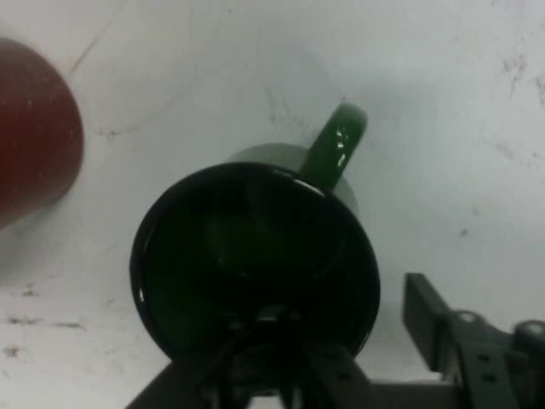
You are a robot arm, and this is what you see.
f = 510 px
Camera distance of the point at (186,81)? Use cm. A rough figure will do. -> approx. 25 cm
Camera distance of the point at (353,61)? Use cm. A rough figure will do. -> approx. 23 cm
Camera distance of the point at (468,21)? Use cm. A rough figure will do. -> approx. 22 cm
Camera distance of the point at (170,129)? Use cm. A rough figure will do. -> approx. 26 cm
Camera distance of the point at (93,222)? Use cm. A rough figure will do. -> approx. 28 cm
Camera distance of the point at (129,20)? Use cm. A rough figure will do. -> approx. 24 cm
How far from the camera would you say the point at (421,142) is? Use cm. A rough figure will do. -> approx. 24 cm
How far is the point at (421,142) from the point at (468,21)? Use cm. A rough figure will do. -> approx. 5 cm
